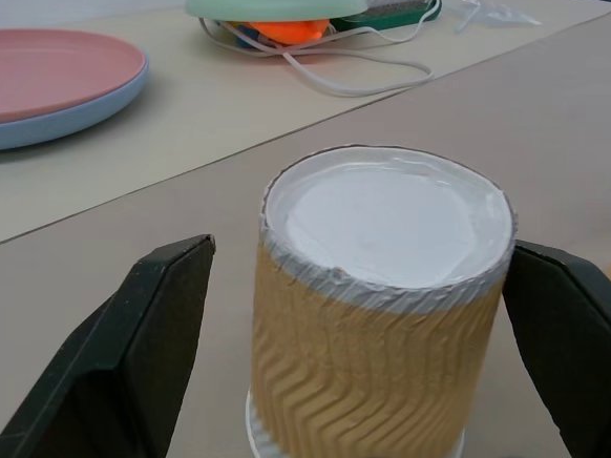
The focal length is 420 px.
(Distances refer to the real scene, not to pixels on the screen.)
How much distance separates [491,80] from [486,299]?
0.35 metres

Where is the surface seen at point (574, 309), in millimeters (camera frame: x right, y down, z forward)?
(46, 14, 69)

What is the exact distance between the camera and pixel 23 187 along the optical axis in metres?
0.23

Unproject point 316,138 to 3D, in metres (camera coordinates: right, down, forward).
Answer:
(0.007, -0.060, 0.274)

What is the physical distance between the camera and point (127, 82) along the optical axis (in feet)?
0.95

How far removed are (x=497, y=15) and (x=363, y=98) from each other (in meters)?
0.35

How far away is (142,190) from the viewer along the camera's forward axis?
227 mm

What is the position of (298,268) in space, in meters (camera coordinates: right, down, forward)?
(-0.001, 0.007, 0.077)

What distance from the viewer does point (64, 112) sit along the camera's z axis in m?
0.25

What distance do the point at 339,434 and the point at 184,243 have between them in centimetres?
5.4

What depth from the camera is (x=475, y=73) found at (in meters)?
0.38

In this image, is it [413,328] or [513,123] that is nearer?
[413,328]

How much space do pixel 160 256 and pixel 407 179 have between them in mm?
60

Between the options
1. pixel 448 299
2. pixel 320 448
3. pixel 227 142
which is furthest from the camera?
pixel 227 142

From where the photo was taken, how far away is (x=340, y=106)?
31.2 cm

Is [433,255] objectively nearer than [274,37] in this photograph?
Yes

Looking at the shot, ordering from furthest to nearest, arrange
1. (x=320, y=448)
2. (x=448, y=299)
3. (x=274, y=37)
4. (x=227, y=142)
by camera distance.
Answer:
(x=274, y=37), (x=227, y=142), (x=320, y=448), (x=448, y=299)

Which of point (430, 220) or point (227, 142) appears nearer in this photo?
point (430, 220)

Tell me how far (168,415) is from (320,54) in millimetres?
397

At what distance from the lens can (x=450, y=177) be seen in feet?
0.34

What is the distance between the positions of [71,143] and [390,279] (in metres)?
0.26

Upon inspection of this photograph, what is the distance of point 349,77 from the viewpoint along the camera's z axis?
1.181 ft

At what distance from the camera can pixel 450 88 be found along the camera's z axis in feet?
1.12
